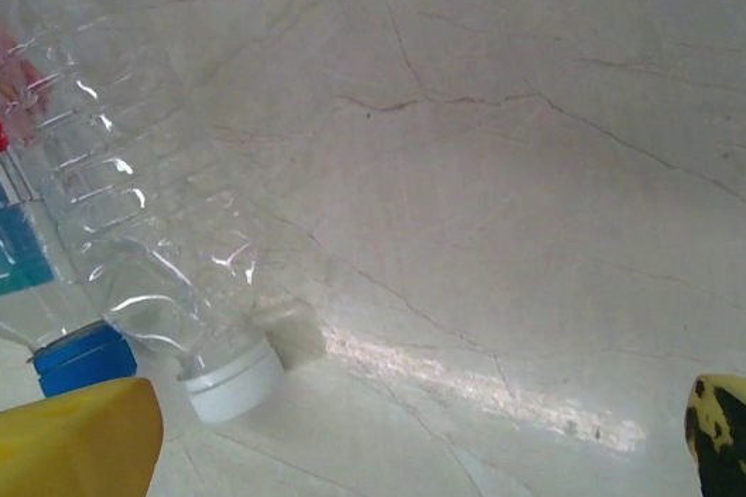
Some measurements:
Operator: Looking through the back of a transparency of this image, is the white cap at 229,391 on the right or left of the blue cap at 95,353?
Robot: Left.
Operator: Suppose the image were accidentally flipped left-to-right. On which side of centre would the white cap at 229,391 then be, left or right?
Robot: Right.
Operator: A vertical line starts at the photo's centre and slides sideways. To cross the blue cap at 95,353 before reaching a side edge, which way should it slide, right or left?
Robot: Left.
